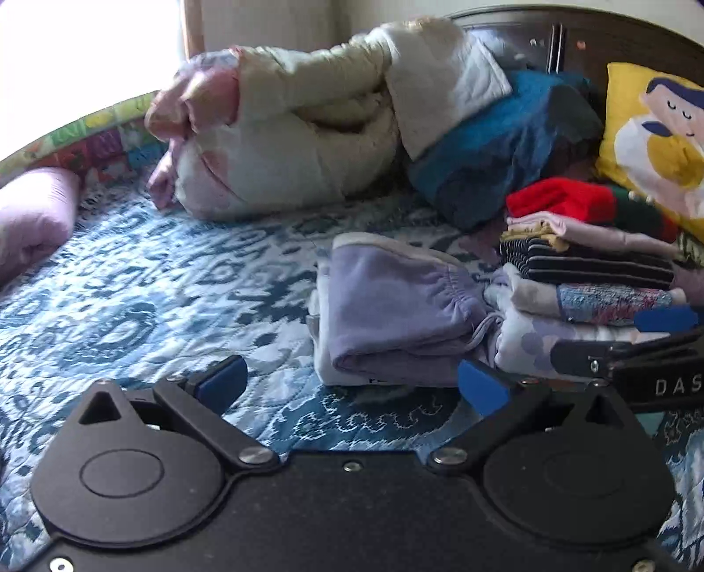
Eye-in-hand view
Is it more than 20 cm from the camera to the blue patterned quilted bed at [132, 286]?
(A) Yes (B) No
A
